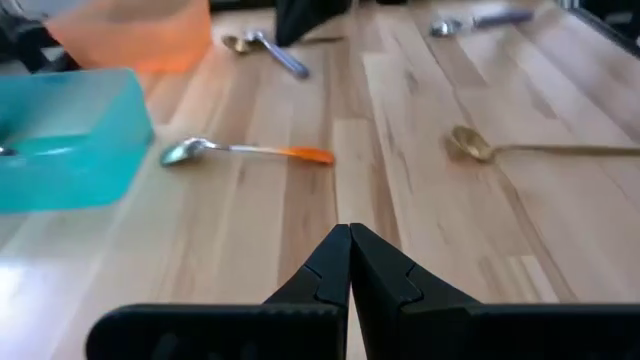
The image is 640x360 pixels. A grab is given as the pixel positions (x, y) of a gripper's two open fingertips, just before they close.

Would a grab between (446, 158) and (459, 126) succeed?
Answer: Yes

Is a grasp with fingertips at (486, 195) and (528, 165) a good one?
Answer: No

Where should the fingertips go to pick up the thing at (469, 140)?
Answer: [[455, 165], [475, 125]]

